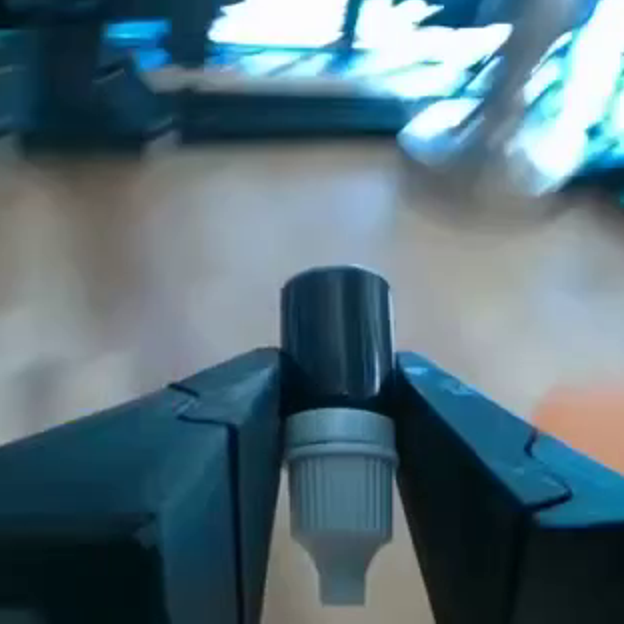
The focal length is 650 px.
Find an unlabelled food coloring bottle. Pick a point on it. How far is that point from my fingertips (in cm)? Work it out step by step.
Where the fingertips would meet: at (343, 379), depth ≈ 10.9 cm
Unlabelled food coloring bottle: at (337, 375), depth ≈ 9.7 cm
Forward = object depth − fingertip depth = 9.7 − 10.9 = -1.2 cm
Right of the fingertips ≈ -0.2 cm
Down from the fingertips ≈ -0.3 cm
Total distance = √(forward² + right² + down²) = √((-1.2)² + (-0.2)² + (-0.3)²) = 1.3 cm
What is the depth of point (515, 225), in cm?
44.3
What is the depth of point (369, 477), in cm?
9.1
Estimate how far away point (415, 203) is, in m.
0.455
